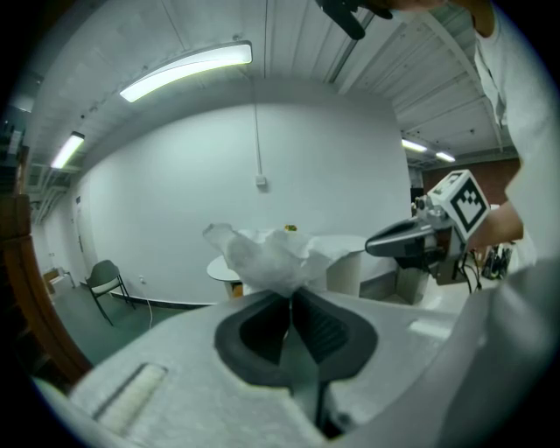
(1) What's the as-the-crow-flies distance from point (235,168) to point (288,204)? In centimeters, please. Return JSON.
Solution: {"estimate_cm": 57.8}
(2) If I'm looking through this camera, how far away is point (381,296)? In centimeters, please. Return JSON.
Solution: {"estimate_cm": 138.4}
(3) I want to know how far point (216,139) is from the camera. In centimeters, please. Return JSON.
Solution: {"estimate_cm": 104.6}
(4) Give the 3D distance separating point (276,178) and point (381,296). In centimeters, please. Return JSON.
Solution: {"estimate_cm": 195.1}
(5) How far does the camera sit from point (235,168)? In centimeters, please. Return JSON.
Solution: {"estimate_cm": 110.1}
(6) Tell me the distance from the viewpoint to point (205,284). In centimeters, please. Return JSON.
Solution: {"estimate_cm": 119.8}
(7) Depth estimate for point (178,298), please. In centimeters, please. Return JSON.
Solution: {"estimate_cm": 118.5}
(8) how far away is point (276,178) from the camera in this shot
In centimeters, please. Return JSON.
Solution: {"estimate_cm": 114.8}
